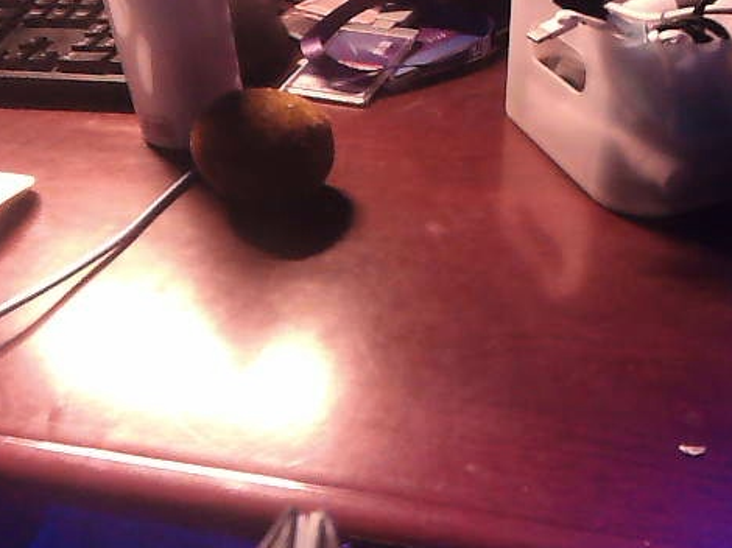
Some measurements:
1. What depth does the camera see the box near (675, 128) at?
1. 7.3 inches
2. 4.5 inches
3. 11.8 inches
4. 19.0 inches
3
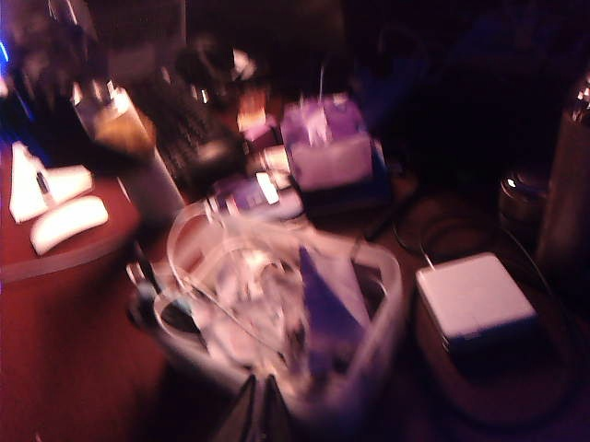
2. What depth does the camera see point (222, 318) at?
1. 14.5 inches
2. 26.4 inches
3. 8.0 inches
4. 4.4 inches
1
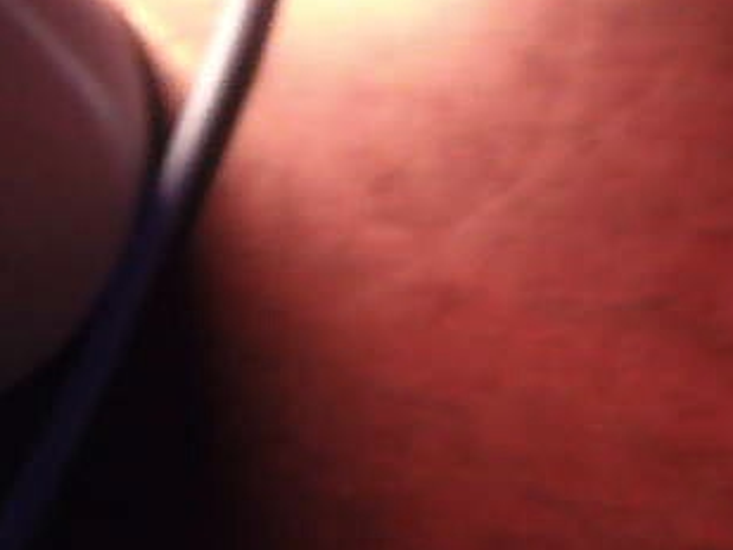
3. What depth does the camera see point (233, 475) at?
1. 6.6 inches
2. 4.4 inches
2
